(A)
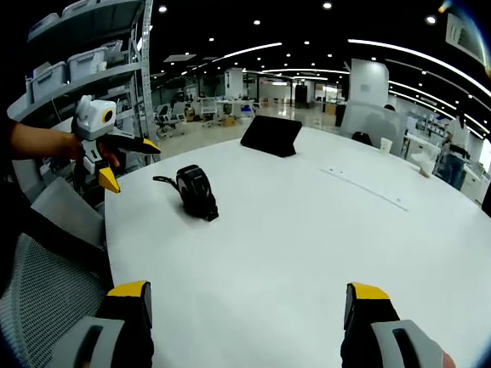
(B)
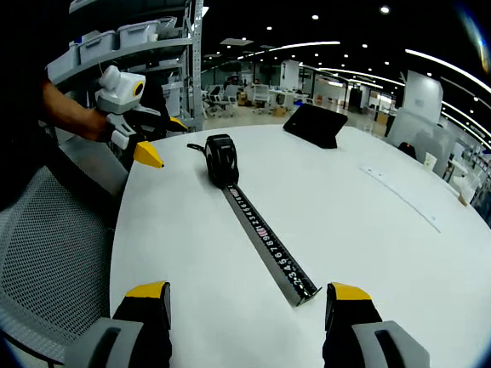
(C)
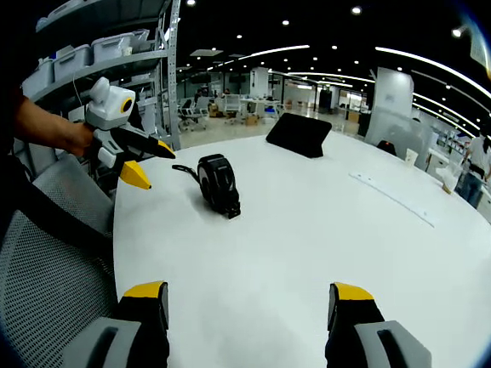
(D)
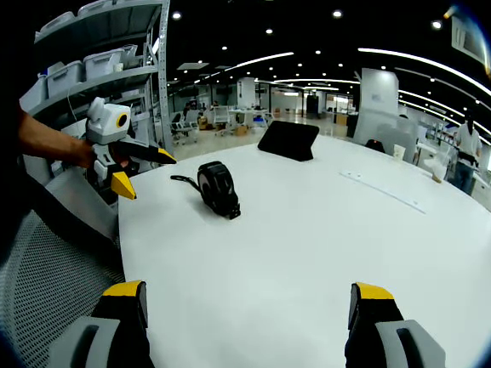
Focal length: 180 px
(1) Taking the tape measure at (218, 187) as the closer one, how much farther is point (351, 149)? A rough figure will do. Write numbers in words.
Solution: Forty-eight centimetres
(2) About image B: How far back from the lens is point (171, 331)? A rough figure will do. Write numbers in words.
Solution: Twelve centimetres
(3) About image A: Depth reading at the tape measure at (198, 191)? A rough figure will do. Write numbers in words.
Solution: Thirty-one centimetres
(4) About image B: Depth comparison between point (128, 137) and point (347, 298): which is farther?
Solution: Point (128, 137)
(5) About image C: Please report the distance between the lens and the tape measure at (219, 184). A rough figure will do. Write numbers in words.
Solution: Twenty-eight centimetres
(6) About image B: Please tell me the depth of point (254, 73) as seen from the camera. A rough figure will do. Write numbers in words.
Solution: Four hundred eighty-six centimetres
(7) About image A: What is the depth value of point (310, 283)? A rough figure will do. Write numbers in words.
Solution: Twenty centimetres
